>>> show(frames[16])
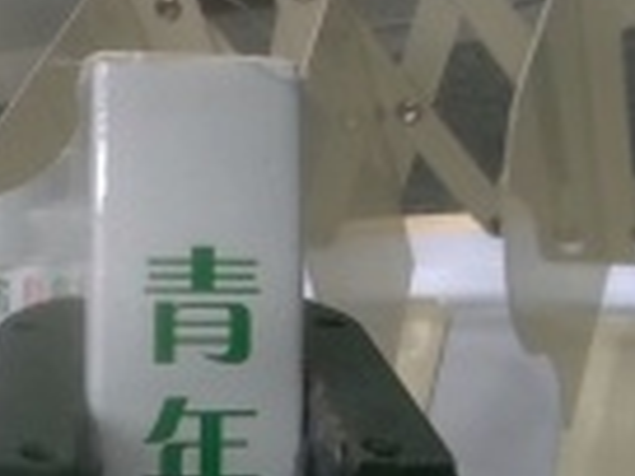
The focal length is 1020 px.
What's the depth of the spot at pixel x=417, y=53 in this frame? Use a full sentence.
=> From the lens, the spot at pixel x=417, y=53 is about 35.9 cm away.
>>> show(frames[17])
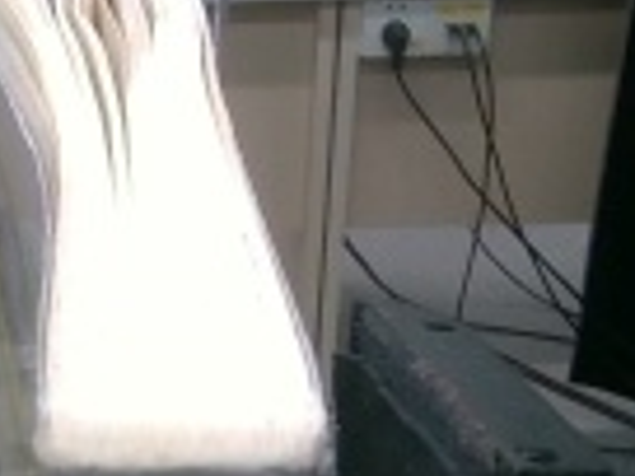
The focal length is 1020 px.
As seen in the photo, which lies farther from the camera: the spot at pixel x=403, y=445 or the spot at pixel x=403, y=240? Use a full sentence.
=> Of the spot at pixel x=403, y=445 and the spot at pixel x=403, y=240, the one farther from the camera is the spot at pixel x=403, y=240.
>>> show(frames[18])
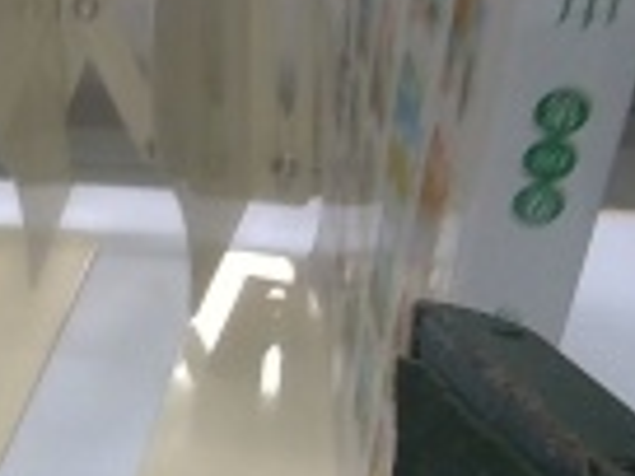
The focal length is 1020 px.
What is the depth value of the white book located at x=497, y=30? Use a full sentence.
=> The white book located at x=497, y=30 has a depth from the camera of 14.8 cm.
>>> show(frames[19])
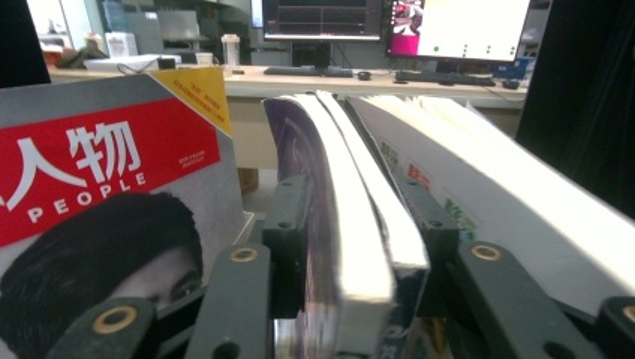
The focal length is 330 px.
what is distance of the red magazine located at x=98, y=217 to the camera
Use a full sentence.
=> Seen from the camera, the red magazine located at x=98, y=217 lies at a depth of 17.0 cm.
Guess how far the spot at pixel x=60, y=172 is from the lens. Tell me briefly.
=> The depth of the spot at pixel x=60, y=172 is 15.6 cm.
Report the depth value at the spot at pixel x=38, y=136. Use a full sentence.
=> As far as I can tell, the spot at pixel x=38, y=136 is 14.9 cm from the camera.
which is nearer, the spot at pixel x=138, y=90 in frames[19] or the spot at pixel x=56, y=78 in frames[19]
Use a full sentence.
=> The nearer to the camera, of the spot at pixel x=138, y=90 in frames[19] and the spot at pixel x=56, y=78 in frames[19], is the spot at pixel x=138, y=90 in frames[19].
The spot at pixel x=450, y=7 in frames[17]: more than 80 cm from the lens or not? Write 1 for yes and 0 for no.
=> 1
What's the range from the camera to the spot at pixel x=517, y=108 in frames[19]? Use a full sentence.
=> The spot at pixel x=517, y=108 in frames[19] sits 133.0 cm from the camera.
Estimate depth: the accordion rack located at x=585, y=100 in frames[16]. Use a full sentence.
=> In camera coordinates, the accordion rack located at x=585, y=100 in frames[16] has a depth of 33.8 cm.
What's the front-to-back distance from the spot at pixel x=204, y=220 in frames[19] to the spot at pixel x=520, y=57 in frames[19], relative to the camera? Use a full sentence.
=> How much farther the spot at pixel x=520, y=57 in frames[19] is than the spot at pixel x=204, y=220 in frames[19] from the camera: 135.6 cm.
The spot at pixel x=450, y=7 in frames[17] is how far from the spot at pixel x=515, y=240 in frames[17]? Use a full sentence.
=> The spot at pixel x=515, y=240 in frames[17] and the spot at pixel x=450, y=7 in frames[17] are 35.2 cm apart.
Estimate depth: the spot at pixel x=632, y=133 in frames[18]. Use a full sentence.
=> Along the camera's viewing axis, the spot at pixel x=632, y=133 in frames[18] is 190.7 cm out.
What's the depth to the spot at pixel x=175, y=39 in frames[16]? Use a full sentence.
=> Along the camera's viewing axis, the spot at pixel x=175, y=39 in frames[16] is 36.1 cm out.
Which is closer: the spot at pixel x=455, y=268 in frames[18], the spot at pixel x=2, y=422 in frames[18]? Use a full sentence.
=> Depth-wise, of the spot at pixel x=455, y=268 in frames[18] and the spot at pixel x=2, y=422 in frames[18], the nearer is the spot at pixel x=455, y=268 in frames[18].
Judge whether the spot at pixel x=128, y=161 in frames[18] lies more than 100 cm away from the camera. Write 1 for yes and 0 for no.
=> 0
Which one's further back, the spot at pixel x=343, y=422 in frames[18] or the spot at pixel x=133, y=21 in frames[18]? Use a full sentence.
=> Measured from the camera, the farther of the spot at pixel x=343, y=422 in frames[18] and the spot at pixel x=133, y=21 in frames[18] is the spot at pixel x=133, y=21 in frames[18].
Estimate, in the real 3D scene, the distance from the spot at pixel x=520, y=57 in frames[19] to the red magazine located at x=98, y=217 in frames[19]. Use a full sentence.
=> The 3D distance between the spot at pixel x=520, y=57 in frames[19] and the red magazine located at x=98, y=217 in frames[19] comes to 190.2 cm.
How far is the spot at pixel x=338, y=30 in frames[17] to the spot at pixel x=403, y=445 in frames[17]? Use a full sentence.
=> The distance of the spot at pixel x=338, y=30 in frames[17] from the spot at pixel x=403, y=445 in frames[17] is about 141.0 cm.
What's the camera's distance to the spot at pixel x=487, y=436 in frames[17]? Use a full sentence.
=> The distance from the camera to the spot at pixel x=487, y=436 in frames[17] is 7.8 cm.
